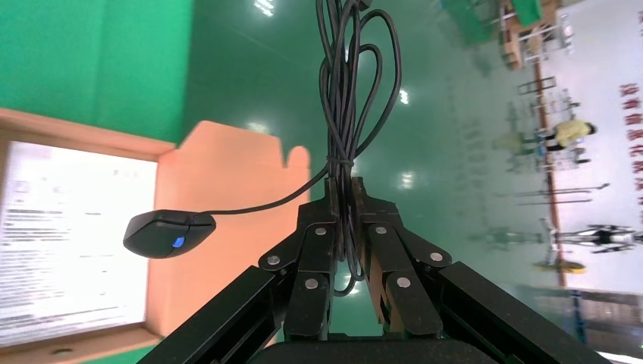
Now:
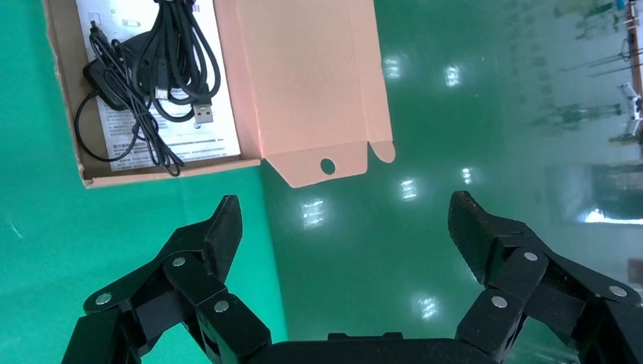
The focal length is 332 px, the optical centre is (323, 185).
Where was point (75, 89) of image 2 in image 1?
out of view
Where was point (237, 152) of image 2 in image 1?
[144, 318]
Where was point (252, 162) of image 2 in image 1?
[153, 341]
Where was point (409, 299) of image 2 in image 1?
out of view
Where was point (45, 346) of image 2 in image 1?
out of view
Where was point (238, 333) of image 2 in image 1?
on the gripper
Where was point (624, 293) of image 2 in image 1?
on the gripper
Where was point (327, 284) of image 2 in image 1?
out of view
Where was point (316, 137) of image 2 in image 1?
hidden
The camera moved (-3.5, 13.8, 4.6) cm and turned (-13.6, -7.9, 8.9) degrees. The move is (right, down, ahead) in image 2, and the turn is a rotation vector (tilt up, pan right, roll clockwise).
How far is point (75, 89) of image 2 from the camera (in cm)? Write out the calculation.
In image 1: out of view, so can't triangulate
Estimated depth ≈ 32.9 cm
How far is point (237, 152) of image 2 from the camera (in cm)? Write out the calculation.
In image 1: (144, 318)
Lens distortion: small
Corrected for the turn = (144, 318) rotated by (13.6, 7.9, -8.9) degrees = (223, 248)
Disparity in y = 248 - 152 = 96 px
Pixels from centre = 248 - 185 = 63 px
Depth = (focal length · move down - pixels from centre · move ahead) / disparity = (332 · 13.8 - 63 · 4.6) / 96 = (4581.6 - 289.8) / 96 = 4291.8 / 96 = 44.7 cm
